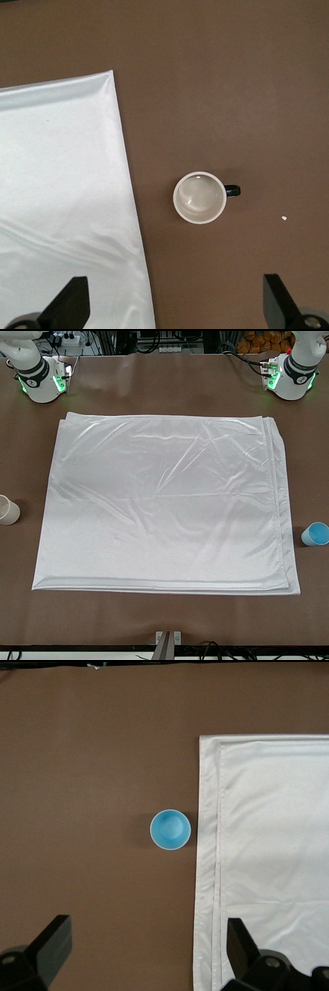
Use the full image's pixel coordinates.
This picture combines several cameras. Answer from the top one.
Looking down the gripper's axis, the fingertips are behind the white mug located at (x=200, y=198) by forty-five centimetres.
The side of the gripper that the white mug located at (x=200, y=198) is on is the right.
